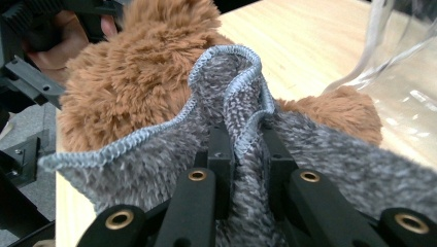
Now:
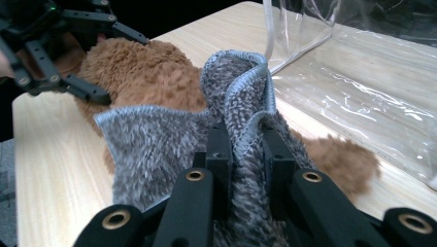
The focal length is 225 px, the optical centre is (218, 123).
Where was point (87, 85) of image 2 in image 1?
moved
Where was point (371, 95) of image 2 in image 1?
out of view
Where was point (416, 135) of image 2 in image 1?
out of view
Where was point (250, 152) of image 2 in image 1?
moved
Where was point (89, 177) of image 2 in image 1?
hidden
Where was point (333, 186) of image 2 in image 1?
on the gripper
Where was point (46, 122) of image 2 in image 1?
hidden
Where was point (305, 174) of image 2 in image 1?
on the gripper
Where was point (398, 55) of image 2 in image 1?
out of view
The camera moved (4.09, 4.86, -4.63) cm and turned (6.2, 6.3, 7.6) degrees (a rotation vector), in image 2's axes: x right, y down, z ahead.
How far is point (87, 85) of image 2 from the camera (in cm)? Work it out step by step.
Same point in image 1: it moved, so can't triangulate
Depth by eye ≈ 20.0 cm
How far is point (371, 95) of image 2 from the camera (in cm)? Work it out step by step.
Same point in image 1: out of view, so can't triangulate
Depth by eye ≈ 29.7 cm
